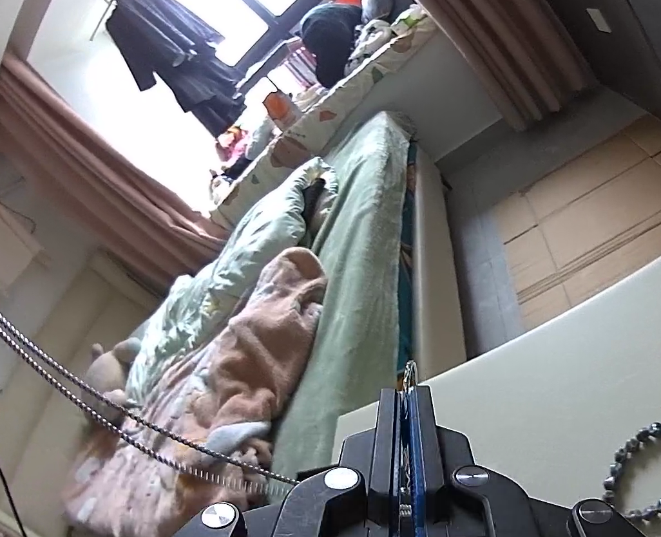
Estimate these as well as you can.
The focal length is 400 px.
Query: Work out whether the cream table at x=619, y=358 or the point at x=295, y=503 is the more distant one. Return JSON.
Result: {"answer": "cream table at x=619, y=358"}
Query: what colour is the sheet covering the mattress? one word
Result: Green
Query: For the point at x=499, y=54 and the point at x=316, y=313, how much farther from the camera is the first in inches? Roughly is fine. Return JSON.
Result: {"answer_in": 22}
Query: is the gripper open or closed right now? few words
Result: Closed, or very nearly
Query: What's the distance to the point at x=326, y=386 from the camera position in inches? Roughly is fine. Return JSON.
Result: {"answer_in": 20}
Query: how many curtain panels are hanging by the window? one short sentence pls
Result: There are two curtain panels.
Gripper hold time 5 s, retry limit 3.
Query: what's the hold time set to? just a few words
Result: 5 s
